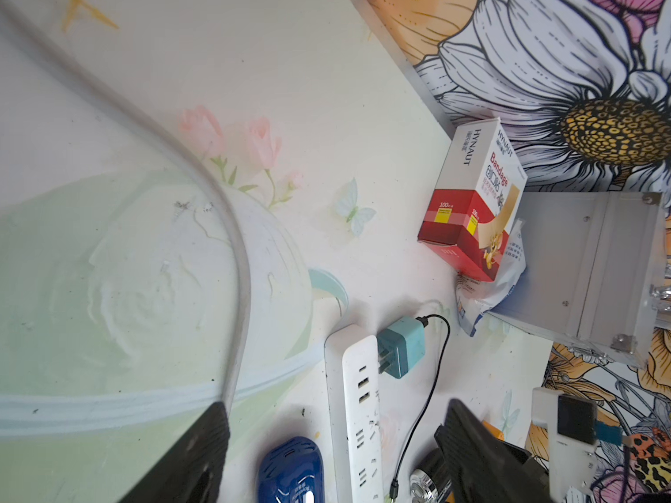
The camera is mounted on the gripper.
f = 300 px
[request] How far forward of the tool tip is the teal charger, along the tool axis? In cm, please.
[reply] 15.6
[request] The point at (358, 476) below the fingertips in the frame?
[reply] yes
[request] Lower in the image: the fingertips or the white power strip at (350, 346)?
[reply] the fingertips
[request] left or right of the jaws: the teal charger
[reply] right
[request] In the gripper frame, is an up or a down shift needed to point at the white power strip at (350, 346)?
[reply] down
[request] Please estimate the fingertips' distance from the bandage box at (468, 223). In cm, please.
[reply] 24.3
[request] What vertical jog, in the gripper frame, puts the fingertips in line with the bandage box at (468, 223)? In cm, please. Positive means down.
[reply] +2.0
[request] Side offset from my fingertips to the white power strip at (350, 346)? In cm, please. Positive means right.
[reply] +0.9
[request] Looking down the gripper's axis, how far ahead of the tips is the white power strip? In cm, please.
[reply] 12.1
